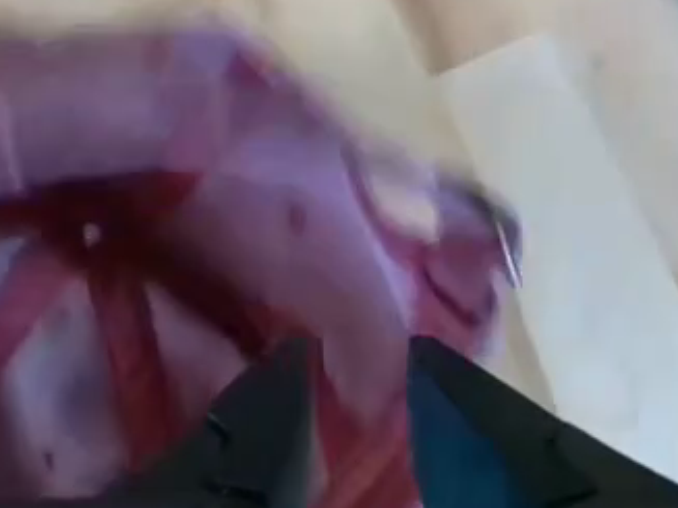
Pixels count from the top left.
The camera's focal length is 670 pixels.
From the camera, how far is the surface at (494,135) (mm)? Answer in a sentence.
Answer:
Measured from the camera, the surface at (494,135) is 247 mm away.
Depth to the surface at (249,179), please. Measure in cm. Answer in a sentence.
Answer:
The distance from the camera to the surface at (249,179) is 23 cm.
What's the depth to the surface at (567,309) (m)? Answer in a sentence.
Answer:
The surface at (567,309) is at a depth of 0.24 m.
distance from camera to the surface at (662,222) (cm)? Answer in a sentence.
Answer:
From where the picture was taken, the surface at (662,222) is about 25 cm away.
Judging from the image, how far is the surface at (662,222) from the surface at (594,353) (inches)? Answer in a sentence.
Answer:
Measured in 3D, the distance from the surface at (662,222) to the surface at (594,353) is 2 in.
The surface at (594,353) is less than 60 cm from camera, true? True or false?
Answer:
True
